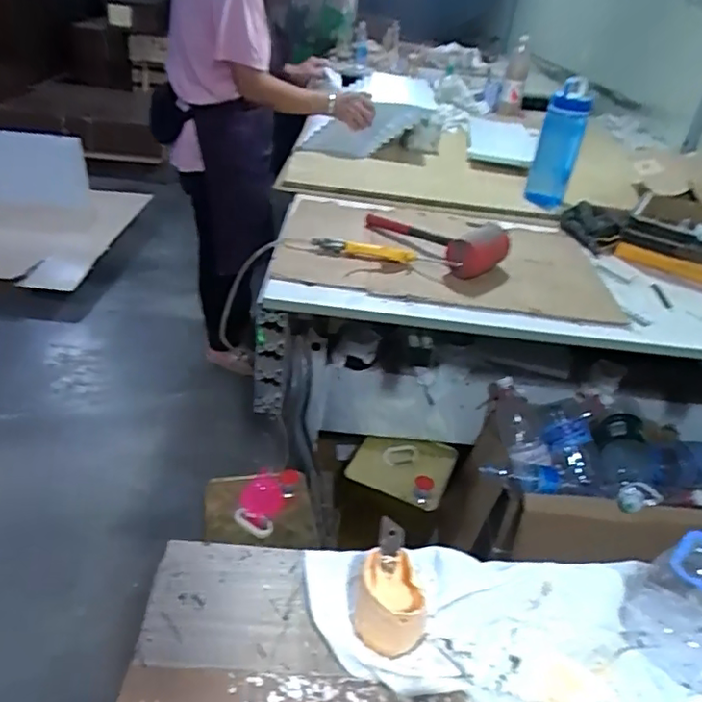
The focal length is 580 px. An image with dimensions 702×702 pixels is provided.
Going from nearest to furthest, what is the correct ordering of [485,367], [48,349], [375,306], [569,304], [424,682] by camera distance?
[424,682]
[375,306]
[569,304]
[485,367]
[48,349]

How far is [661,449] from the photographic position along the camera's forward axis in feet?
4.575

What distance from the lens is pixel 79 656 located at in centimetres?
141.5

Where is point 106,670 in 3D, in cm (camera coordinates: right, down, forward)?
(-58.9, 77.0, 140.5)

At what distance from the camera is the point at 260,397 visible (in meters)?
1.147

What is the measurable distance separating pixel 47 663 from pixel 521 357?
1.370 metres

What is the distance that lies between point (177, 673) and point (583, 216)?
1.246m

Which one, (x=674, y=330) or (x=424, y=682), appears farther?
(x=674, y=330)

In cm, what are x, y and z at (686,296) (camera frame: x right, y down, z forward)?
(68.4, -11.1, 119.1)

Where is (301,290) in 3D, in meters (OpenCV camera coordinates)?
(-0.088, -0.107, 1.036)

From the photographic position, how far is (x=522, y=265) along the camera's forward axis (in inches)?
45.90

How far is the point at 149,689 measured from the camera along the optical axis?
419 millimetres

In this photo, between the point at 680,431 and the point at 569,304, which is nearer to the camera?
the point at 569,304

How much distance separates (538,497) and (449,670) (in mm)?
854

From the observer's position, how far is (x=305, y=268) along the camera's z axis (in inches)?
44.10

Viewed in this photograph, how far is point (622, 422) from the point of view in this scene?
135.2 cm

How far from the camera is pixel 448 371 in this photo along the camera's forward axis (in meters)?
1.438

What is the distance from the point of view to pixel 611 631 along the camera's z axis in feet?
1.616

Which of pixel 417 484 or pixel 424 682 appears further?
pixel 417 484

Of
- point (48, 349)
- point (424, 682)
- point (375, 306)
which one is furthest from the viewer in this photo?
point (48, 349)

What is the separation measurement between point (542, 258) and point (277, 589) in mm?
939

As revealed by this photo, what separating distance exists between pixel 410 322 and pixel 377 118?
0.916 meters

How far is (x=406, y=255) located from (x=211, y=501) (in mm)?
780
